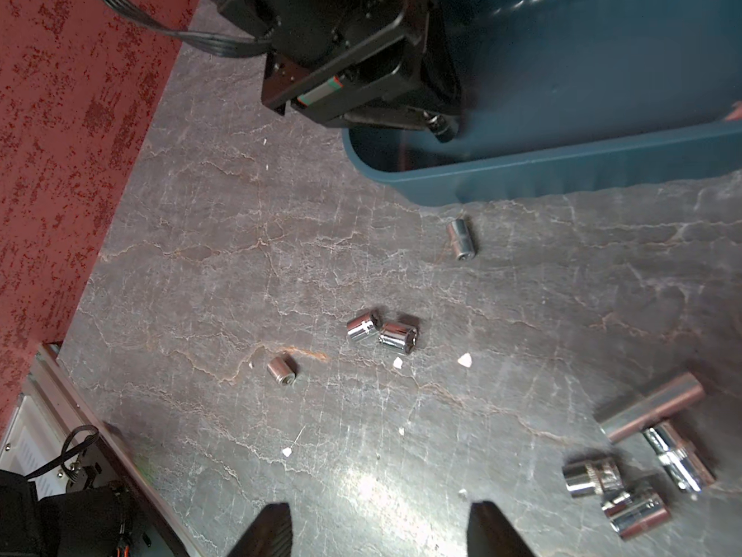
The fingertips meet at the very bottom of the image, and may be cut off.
In which lateral direction, left or right, does the single at (x=280, y=369) sit relative to the gripper? Reply in plain English. In the photo, the single at (x=280, y=369) is found to the left of the gripper.
Is the gap between the fingertips and the box at (x=559, y=177) smaller than 90 mm? No.
tcp to the single at (x=280, y=369) along the approach axis, how far
Reply in plain English. Along the gripper's pointing direction, the single at (x=280, y=369) lies ahead of the fingertips by 190 mm.
